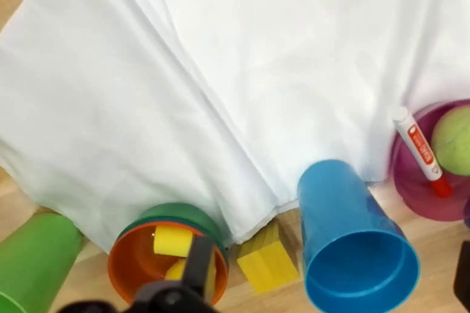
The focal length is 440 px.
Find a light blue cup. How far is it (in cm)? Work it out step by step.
Position in the image: (338, 202)
Edges: (303, 275), (384, 213)
Size in the image = √((384 - 303)² + (275 - 213)²) = 102 px
True size ≈ 8.4 cm
Distance = focal length · true size / size in the image = 440 · 8.4 / 102 = 36.2 cm
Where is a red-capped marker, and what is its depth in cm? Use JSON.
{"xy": [420, 148], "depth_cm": 39.2}
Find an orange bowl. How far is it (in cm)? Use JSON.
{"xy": [132, 264], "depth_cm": 48.8}
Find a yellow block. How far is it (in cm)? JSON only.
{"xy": [266, 263], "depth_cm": 46.0}
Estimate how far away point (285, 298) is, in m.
0.54
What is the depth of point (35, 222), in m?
0.47
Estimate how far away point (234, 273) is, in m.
0.52
